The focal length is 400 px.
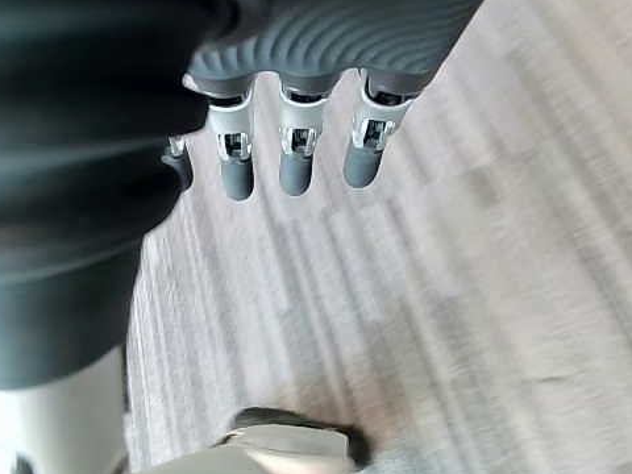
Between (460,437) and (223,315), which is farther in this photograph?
(223,315)

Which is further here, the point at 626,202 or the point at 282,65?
the point at 626,202

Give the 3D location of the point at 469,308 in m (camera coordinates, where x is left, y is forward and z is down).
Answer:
(-0.195, 0.543, 0.092)

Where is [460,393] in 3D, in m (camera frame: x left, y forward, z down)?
(-0.175, 0.523, 0.192)

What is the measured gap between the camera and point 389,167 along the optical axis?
2.009 feet

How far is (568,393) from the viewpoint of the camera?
1.642ft

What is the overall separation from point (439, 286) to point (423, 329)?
6.1cm

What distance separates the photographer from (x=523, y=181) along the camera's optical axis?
565mm

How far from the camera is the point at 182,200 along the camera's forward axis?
687 mm

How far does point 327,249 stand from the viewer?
60.5 cm

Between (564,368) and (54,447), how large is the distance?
564 mm

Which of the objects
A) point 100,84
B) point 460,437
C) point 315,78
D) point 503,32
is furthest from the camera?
point 503,32

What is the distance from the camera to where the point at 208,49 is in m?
0.066

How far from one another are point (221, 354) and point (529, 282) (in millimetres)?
433

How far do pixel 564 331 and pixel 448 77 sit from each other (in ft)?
1.254

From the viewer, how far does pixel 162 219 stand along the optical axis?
69 millimetres

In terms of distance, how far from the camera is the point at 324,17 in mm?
75

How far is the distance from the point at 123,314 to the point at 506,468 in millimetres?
555

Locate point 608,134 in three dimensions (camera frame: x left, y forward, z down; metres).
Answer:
(-0.375, 0.554, -0.133)

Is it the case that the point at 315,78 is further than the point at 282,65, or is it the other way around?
the point at 315,78

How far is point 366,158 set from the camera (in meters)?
0.170

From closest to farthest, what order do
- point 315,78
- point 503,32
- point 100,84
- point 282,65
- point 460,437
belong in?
1. point 100,84
2. point 282,65
3. point 315,78
4. point 460,437
5. point 503,32

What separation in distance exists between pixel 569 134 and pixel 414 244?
246mm
